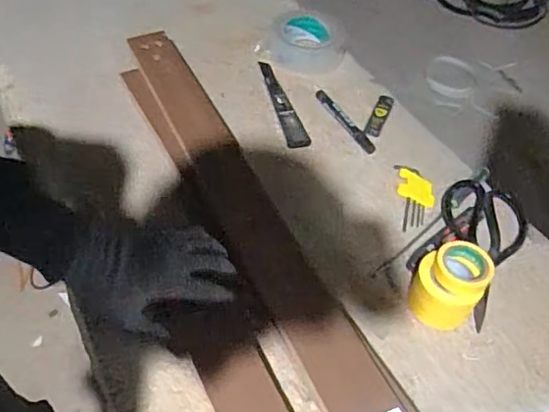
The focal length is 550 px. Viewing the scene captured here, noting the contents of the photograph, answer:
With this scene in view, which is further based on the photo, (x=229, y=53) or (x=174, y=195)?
(x=229, y=53)

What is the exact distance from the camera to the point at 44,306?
155.0 cm

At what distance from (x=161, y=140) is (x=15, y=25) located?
0.635 meters

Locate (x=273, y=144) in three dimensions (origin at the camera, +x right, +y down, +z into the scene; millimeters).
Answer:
(-2, -81, 728)

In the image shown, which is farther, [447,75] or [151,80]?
[447,75]

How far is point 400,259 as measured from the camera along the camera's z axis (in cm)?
62.3

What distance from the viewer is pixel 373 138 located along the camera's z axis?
2.443 feet

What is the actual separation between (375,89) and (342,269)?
1.038 ft

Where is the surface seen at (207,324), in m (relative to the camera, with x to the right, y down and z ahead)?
(-0.066, 0.116, 0.537)

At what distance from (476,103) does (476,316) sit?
5.666 ft

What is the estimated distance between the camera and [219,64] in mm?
860

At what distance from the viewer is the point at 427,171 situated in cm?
70.7

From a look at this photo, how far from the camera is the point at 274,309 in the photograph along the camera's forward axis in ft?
1.754

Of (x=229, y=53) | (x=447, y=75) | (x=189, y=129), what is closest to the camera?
(x=189, y=129)

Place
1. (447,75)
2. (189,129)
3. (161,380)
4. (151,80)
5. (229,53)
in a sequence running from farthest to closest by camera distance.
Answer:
(447,75)
(229,53)
(151,80)
(189,129)
(161,380)

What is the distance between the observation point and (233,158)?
0.633 m

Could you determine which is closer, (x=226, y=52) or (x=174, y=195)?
(x=174, y=195)

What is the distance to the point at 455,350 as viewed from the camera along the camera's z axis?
55.6cm

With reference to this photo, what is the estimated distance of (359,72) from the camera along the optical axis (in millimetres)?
834

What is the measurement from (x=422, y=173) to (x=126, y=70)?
0.440 meters

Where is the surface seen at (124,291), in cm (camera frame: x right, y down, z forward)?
(-14.0, 8.0, 51.1)

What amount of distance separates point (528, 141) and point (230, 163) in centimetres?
182.6

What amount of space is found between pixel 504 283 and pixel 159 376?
0.382m
